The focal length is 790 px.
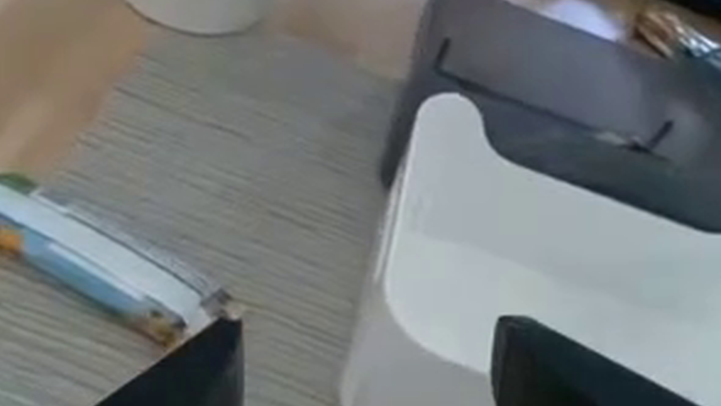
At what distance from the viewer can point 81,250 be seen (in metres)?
0.317

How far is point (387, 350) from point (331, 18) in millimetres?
300

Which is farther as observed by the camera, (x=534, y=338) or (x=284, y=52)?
(x=284, y=52)

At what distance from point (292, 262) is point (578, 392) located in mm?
297

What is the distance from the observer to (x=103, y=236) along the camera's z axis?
12.87 inches

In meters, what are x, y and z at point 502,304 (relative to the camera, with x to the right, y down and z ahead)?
(0.069, 0.050, 0.401)

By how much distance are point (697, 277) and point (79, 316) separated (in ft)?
0.993

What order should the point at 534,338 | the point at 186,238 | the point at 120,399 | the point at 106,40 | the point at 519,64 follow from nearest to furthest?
the point at 120,399 → the point at 534,338 → the point at 186,238 → the point at 106,40 → the point at 519,64

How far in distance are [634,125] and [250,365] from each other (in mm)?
308

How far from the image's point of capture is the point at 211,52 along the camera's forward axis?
0.461m

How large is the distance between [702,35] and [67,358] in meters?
0.567

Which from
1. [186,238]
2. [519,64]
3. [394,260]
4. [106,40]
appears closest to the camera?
[394,260]

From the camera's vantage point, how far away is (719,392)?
404 millimetres

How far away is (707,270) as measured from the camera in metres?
0.414

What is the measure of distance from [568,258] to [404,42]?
0.190 metres

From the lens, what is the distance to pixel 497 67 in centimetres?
52.4

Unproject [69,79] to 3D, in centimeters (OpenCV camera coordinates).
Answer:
(-15.6, -6.6, 40.9)

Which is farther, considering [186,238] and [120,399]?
[186,238]

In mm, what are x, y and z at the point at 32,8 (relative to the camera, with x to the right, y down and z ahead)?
(-189, -112, 438)

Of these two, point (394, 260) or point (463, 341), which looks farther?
point (463, 341)

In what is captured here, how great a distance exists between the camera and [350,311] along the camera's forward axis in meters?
0.365

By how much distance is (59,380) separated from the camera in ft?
0.972

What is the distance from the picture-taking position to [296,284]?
0.366 meters
